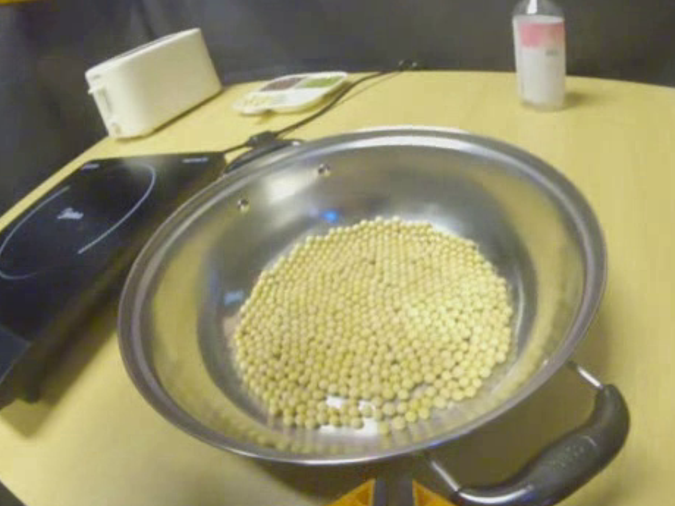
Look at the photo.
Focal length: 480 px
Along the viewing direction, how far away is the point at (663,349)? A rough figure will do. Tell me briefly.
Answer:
The point at (663,349) has a depth from the camera of 23 cm.
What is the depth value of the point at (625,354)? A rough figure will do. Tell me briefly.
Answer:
Looking through the camera, the point at (625,354) is about 23 cm away.
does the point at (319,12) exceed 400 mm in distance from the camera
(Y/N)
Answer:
Y
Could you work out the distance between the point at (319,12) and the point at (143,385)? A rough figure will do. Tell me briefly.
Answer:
Taking depth into account, the point at (319,12) and the point at (143,385) are 74 cm apart.
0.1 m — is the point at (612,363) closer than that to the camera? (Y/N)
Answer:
N
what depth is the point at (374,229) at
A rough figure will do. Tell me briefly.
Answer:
Seen from the camera, the point at (374,229) lies at a depth of 35 cm.
